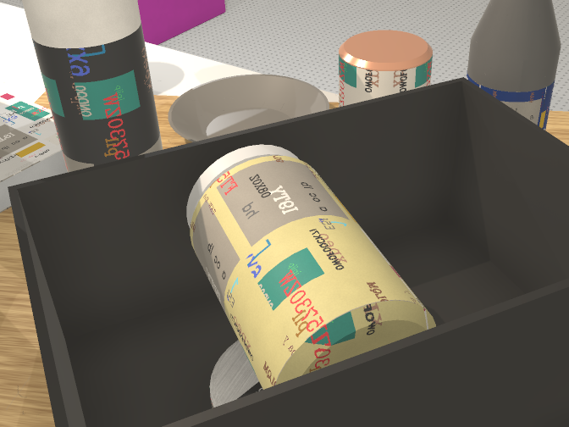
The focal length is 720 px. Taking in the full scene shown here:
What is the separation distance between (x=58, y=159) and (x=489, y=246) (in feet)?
1.21

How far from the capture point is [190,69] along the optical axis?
818 millimetres

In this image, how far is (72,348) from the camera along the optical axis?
18.08 inches

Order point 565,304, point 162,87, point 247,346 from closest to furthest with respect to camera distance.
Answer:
point 565,304 < point 247,346 < point 162,87

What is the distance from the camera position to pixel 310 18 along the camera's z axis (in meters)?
2.73

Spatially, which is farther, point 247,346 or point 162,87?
point 162,87

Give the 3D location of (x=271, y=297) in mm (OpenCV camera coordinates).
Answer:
(-6, 38, 326)

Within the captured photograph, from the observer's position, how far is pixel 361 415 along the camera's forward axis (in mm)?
300

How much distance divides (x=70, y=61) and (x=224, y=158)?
15.5 centimetres

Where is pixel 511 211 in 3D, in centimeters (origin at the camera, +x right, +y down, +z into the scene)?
(15.0, -0.1, 46.9)

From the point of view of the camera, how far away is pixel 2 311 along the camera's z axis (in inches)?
19.52

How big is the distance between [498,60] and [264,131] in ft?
0.54

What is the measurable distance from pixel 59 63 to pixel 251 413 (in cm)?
31.4

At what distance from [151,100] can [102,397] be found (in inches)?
8.90

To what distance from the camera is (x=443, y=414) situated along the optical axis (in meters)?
0.33

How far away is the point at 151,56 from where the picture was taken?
852 millimetres

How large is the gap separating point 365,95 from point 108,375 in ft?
0.92

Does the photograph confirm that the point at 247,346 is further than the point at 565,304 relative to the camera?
Yes

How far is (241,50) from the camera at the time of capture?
2504 millimetres

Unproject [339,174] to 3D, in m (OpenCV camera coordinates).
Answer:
(0.038, -0.026, 0.484)

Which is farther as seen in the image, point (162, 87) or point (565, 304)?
point (162, 87)

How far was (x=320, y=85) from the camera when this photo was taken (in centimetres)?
224.6

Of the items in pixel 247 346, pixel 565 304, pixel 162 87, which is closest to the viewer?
pixel 565 304
